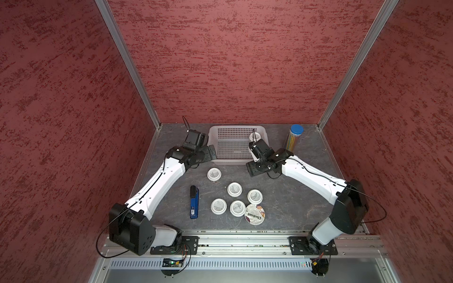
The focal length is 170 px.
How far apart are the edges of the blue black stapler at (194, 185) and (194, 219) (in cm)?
15.7
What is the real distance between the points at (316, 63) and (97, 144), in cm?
113.2
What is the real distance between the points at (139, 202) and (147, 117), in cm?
85.3
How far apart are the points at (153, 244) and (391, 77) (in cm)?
111.1
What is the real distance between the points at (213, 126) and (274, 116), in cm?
45.4
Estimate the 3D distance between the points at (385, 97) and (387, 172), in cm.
32.9
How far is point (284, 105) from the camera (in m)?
1.148
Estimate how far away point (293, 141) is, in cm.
98.0
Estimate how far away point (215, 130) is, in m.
1.074
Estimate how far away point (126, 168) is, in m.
0.913
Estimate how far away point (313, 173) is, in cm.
49.3
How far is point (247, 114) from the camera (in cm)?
120.8
